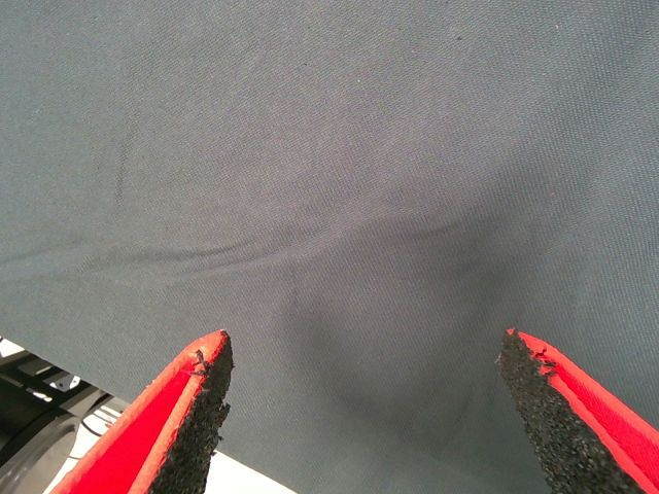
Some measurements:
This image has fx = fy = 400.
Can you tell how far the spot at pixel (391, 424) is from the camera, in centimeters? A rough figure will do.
16 centimeters
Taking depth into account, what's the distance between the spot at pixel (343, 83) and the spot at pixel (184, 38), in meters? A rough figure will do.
0.06 meters
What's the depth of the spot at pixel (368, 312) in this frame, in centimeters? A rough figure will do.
15 centimeters
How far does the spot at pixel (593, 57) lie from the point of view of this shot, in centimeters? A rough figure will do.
12 centimeters
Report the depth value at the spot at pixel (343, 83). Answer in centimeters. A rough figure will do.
13 centimeters
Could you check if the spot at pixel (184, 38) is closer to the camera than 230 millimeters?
yes
